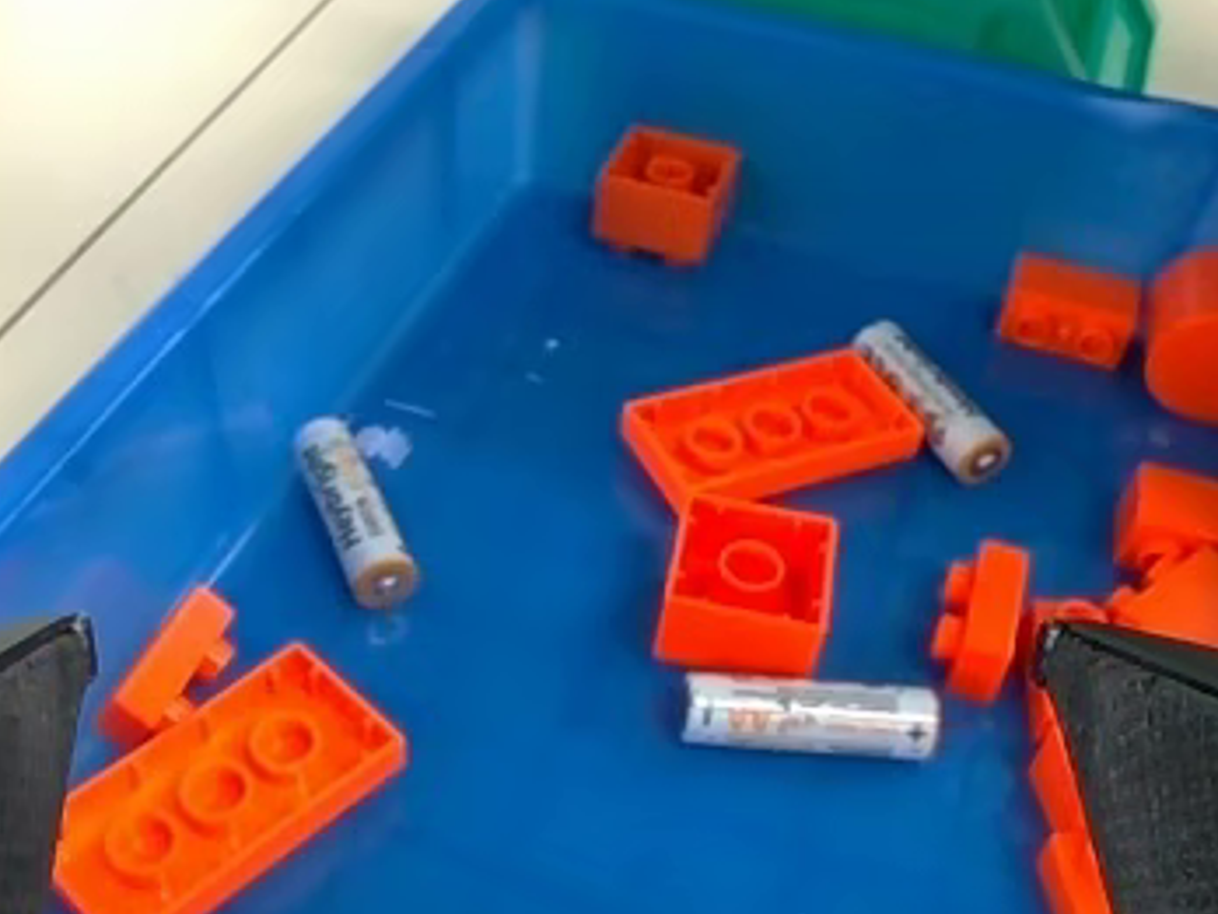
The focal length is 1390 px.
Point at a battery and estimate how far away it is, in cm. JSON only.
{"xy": [967, 439], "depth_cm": 30.2}
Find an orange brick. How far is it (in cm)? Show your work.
Position in the image: (1065, 309)
Opposite edges: (1005, 294), (1134, 328)
Size in the image = √((1134 − 1005)² + (328 − 294)²) = 133 px
Actual size ≈ 3.1 cm
Distance = focal length × actual size ÷ size in the image = 1390 × 3.1 ÷ 133 = 32.4 cm
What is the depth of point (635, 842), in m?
0.246
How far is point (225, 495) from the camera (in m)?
0.282
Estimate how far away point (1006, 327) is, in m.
0.342
